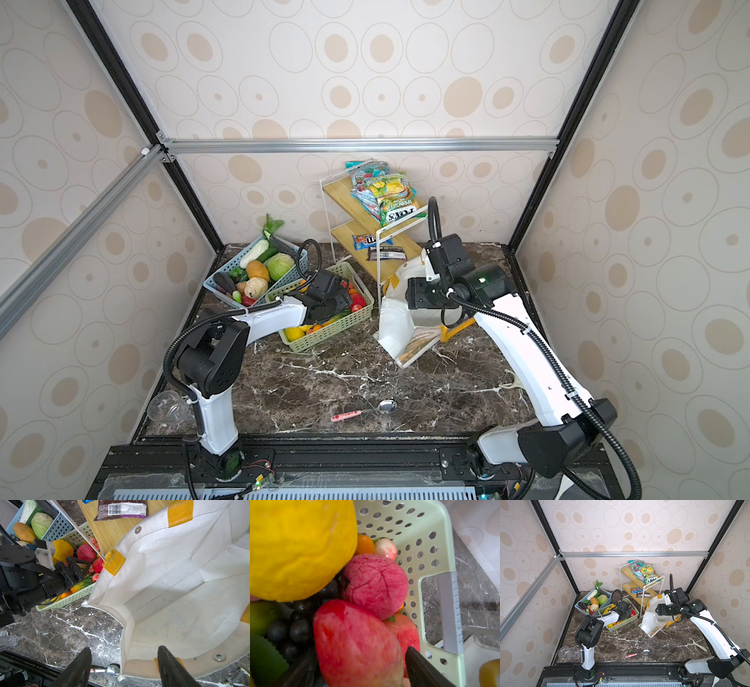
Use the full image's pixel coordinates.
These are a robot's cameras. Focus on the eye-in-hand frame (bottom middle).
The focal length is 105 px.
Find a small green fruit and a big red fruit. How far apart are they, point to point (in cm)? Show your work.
Small green fruit: pixel (250, 616), depth: about 7.8 cm
Big red fruit: pixel (354, 642), depth: about 6.1 cm
Gap across the image: about 8.0 cm
Depth gap = 7.8 - 6.1 = 1.7 cm
Distance = sqrt(gap across the image^2 + depth gap^2) = sqrt(8.0^2 + 1.7^2) = 8.2 cm
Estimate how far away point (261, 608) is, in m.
0.084
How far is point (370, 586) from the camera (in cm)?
8.6
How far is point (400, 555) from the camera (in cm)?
15.6
